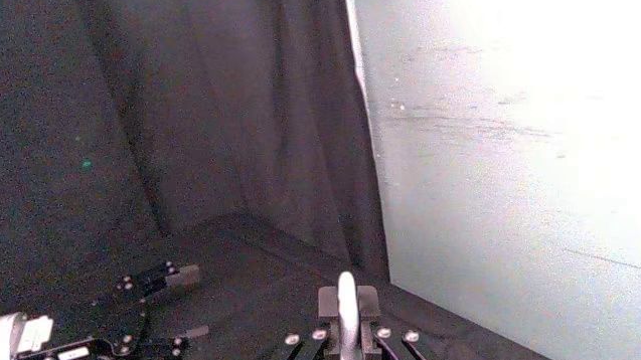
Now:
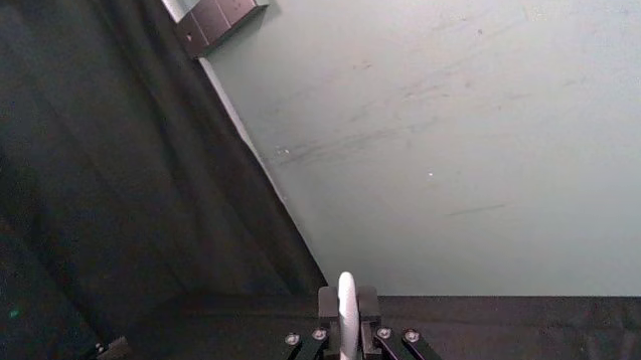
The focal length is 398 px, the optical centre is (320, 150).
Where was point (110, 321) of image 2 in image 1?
[170, 212]
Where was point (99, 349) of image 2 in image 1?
[169, 269]
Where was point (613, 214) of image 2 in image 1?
out of view
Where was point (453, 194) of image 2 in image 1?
[590, 233]
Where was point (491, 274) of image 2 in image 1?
[591, 334]
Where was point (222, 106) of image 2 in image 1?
[349, 33]
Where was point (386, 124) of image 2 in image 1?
[544, 122]
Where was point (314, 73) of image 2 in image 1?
[477, 32]
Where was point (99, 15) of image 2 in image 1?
out of view
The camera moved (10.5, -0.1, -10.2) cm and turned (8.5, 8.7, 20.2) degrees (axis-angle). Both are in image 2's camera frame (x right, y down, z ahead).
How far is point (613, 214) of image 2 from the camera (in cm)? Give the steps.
Match in image 1: out of view, so can't triangulate
Estimated depth ≈ 61.2 cm
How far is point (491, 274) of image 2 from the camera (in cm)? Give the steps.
Match in image 1: (591, 334)
Lens distortion: small
Corrected for the turn = (591, 334) rotated by (-8.5, -8.7, -20.2) degrees = (577, 293)
Shift in x = 577 - 491 = 86 px
Pixels from centre = 577 - 320 = 257 px
Depth = (focal length * move right - pixels from centre * move ahead) / shift = (398 * 10.5 - 257 * (-10.2)) / 86 = (4179 - (-2621.4)) / 86 = 6800.4 / 86 = 79.1 cm
